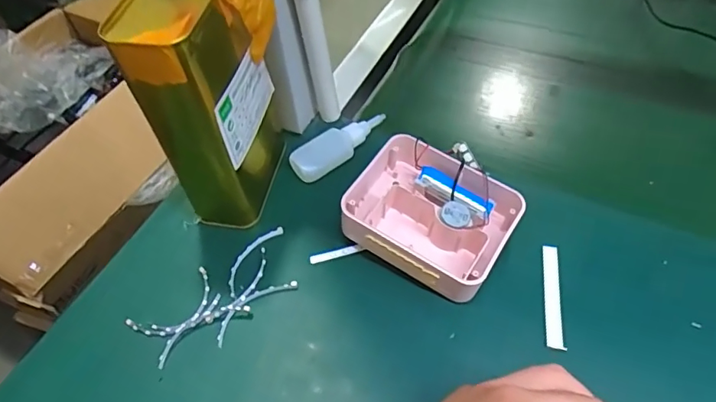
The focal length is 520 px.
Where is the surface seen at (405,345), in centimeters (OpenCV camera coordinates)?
(3.7, 11.2, 40.5)

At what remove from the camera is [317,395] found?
1.279ft

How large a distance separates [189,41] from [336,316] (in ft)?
0.774

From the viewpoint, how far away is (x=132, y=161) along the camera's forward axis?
3.673ft

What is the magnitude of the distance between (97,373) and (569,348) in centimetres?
35.7

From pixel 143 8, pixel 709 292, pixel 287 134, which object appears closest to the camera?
pixel 143 8

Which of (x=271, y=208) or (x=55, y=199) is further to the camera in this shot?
(x=55, y=199)

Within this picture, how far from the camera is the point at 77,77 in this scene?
1.150m

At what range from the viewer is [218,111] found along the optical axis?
37.3 cm

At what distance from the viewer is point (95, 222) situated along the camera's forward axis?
107.3cm

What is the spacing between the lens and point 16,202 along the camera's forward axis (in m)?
1.006

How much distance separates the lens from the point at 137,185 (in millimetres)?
1129

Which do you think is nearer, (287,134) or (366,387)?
(366,387)

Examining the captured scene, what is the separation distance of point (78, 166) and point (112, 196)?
0.089 m

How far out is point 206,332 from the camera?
0.414m

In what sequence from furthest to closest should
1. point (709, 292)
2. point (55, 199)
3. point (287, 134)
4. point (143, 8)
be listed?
point (55, 199)
point (287, 134)
point (709, 292)
point (143, 8)

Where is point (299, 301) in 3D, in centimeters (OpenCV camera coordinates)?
(-4.9, 8.3, 43.2)

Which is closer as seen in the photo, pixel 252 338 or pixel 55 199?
pixel 252 338

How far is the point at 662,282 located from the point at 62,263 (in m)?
1.035

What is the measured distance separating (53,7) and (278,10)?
112.9cm

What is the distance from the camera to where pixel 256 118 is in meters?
0.437

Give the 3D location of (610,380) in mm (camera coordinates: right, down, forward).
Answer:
(182, 129, 375)

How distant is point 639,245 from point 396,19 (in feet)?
1.608
